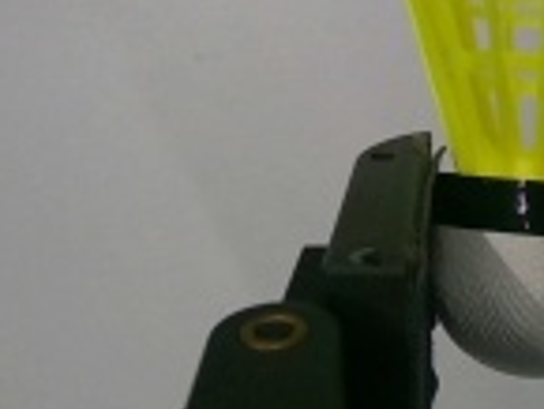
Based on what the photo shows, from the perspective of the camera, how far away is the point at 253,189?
0.230 metres

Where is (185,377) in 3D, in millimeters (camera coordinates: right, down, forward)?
(-20, 43, 219)

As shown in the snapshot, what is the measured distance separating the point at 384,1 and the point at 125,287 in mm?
107

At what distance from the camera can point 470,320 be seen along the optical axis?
0.270ft

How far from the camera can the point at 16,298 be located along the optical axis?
24.1 centimetres

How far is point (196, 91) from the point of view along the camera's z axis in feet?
0.804

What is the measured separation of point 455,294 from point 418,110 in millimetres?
147

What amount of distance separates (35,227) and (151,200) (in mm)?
33

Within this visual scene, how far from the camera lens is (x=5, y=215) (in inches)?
9.86

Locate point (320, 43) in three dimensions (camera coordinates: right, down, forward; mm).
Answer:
(15, -47, 238)

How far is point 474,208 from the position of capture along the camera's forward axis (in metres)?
0.077

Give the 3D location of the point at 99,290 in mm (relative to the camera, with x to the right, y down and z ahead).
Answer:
(-44, 22, 234)

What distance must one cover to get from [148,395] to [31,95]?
3.87 inches

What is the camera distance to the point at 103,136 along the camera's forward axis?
249 millimetres

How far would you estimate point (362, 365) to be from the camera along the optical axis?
2.79 inches

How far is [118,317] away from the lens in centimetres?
23.0
